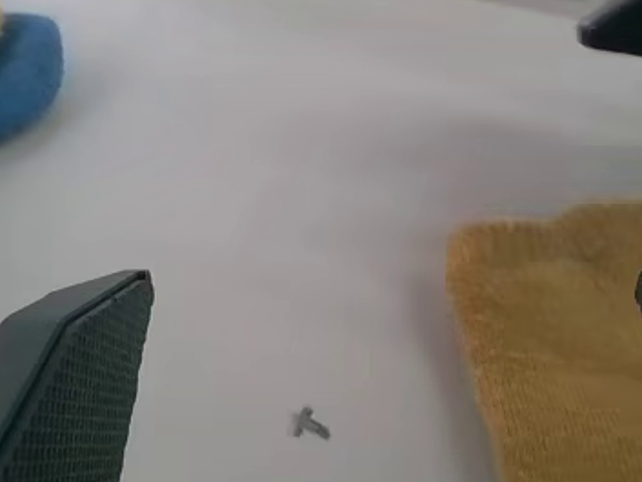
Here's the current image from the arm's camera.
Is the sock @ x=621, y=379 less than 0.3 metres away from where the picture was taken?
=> yep
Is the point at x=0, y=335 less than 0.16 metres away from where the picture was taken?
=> yep
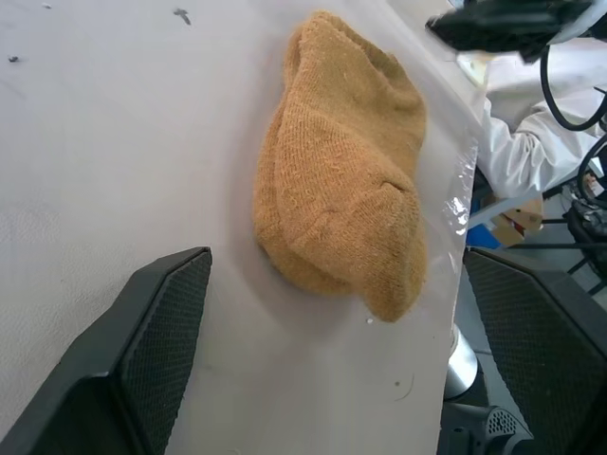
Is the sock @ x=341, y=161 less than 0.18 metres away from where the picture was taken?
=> yep
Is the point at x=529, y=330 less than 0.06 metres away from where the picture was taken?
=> nope
